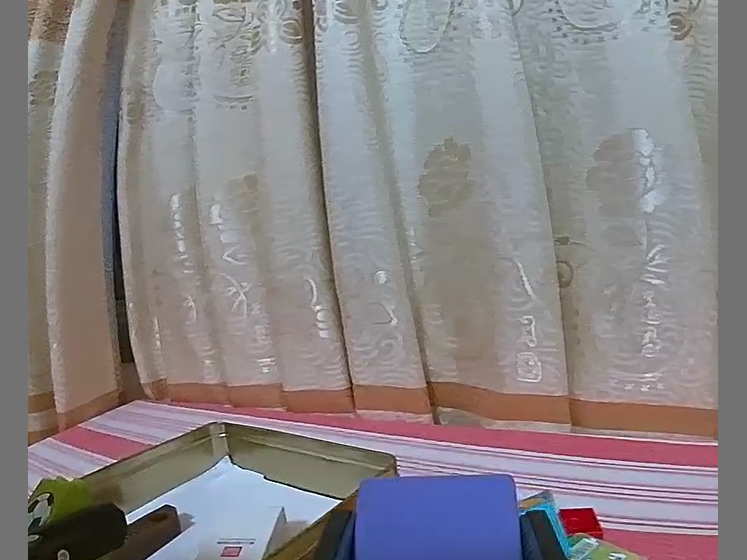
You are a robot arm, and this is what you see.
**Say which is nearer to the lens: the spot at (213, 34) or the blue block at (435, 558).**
the blue block at (435, 558)

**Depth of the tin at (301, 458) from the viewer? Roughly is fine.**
around 367 millimeters

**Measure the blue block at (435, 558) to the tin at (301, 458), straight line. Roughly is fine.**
around 295 millimeters

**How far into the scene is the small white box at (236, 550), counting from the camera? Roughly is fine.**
around 239 millimeters

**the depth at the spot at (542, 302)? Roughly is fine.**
around 456 millimeters

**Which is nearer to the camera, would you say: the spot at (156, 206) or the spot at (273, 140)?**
the spot at (273, 140)

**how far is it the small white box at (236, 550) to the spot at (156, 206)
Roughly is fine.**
around 530 millimeters

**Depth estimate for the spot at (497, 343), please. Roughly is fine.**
around 487 millimeters

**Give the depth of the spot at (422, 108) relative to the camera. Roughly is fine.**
around 519 millimeters

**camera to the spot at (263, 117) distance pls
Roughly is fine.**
around 543 millimeters

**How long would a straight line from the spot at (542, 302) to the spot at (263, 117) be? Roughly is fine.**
around 368 millimeters

